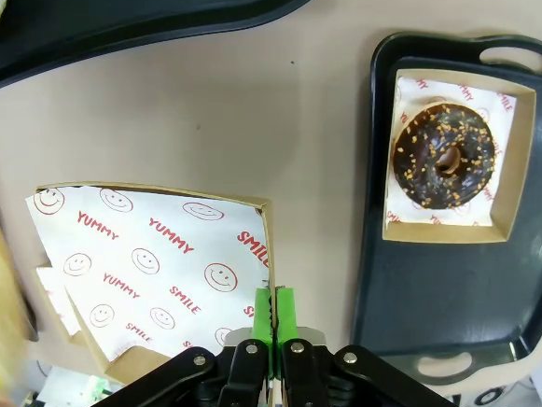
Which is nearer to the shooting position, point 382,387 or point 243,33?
point 382,387

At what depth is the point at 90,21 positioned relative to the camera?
255 mm

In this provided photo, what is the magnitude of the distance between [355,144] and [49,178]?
33.2cm

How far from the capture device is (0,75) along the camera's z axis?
0.279 metres

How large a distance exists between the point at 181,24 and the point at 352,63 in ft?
0.483

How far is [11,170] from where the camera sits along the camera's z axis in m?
0.331

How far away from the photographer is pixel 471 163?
24.3cm

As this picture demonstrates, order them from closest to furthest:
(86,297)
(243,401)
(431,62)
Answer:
(243,401) → (86,297) → (431,62)

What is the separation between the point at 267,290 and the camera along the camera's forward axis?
13.9cm

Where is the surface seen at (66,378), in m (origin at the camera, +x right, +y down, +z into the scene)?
(-0.494, 0.416, 0.632)

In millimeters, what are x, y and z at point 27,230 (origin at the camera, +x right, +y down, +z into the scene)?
(-323, 32, 367)

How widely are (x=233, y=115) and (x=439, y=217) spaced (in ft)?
0.681

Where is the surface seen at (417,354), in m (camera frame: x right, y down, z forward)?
(0.194, 0.197, 0.386)

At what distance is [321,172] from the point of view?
0.303 m

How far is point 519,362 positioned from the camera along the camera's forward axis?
39.8 cm

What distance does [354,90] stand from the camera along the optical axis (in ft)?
0.883

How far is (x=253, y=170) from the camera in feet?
1.010

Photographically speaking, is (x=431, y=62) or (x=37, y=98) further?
(x=37, y=98)

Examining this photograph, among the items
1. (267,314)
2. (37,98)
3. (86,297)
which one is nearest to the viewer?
(267,314)

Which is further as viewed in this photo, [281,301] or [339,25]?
[339,25]

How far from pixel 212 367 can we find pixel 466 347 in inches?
16.87

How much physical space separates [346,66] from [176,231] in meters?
0.198

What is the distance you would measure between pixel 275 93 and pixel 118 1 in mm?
171
